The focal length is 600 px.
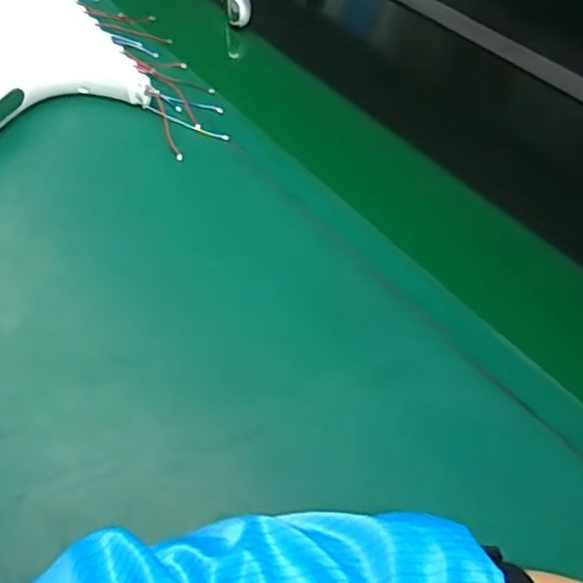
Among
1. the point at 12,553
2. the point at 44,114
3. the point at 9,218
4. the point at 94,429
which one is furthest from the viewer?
the point at 44,114

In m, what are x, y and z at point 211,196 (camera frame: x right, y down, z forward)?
(-0.077, -0.092, 0.570)

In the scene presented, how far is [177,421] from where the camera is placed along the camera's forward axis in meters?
0.45

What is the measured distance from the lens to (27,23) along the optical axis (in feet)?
2.20

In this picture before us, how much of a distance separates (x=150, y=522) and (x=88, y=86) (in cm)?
46.4

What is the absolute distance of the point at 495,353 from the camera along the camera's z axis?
0.50m

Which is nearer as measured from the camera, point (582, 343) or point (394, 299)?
point (394, 299)

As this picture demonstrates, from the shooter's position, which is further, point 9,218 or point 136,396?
point 9,218

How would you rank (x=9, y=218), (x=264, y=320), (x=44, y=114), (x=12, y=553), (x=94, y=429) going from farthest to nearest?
(x=44, y=114) > (x=9, y=218) > (x=264, y=320) > (x=94, y=429) > (x=12, y=553)

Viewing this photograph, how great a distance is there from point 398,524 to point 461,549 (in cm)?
3.3

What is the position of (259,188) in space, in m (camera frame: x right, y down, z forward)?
(-0.032, -0.101, 0.579)

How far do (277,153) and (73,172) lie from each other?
0.21m

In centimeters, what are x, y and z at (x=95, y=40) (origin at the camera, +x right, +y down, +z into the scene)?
(-23.2, -29.6, 67.2)

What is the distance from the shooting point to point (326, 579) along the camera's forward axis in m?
0.31

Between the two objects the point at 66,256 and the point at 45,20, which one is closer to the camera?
the point at 66,256

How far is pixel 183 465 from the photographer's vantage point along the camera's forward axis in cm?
43.2

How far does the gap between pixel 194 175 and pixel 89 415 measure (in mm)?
256

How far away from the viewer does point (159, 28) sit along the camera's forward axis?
3.781 ft

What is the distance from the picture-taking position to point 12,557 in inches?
14.92

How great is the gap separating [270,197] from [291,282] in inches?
3.96

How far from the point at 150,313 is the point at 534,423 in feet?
0.99

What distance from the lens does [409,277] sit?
1.748ft

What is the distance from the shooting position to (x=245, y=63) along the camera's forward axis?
0.84 metres
